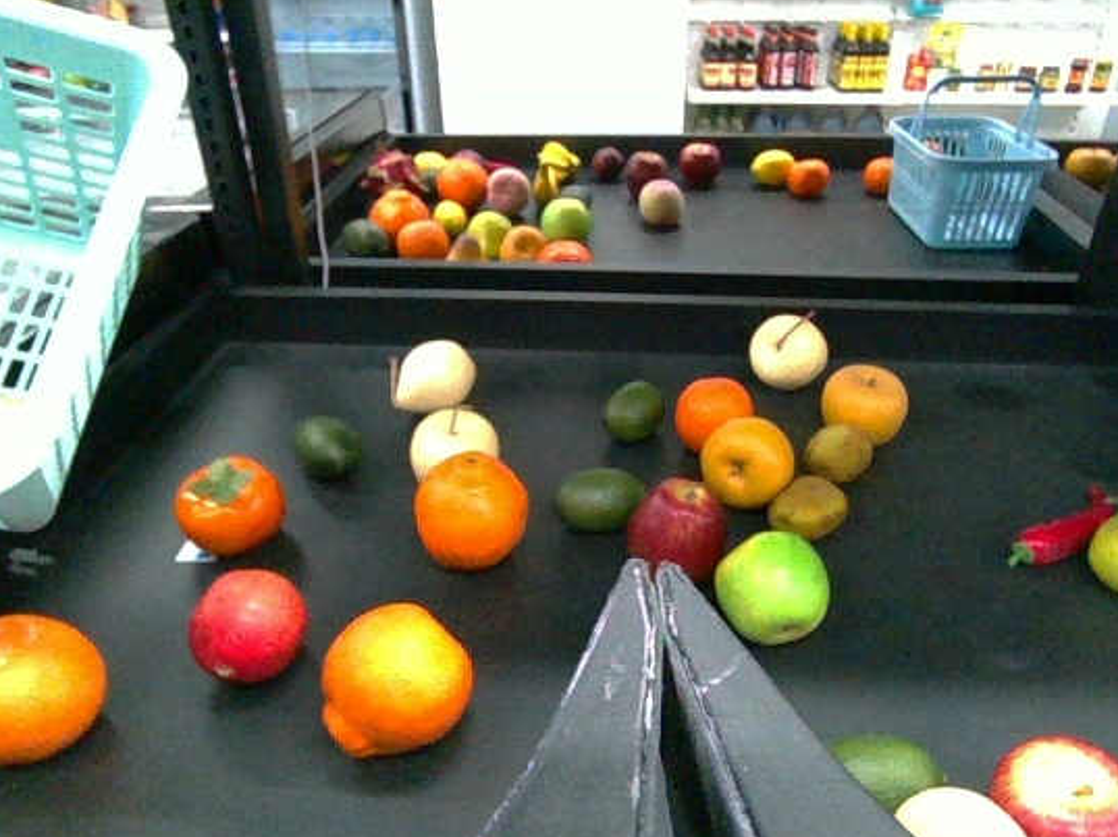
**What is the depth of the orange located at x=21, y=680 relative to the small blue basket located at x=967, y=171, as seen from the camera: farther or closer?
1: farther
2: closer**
2

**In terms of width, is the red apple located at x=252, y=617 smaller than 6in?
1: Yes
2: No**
1

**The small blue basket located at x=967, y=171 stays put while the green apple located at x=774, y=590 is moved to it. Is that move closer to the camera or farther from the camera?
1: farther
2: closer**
1

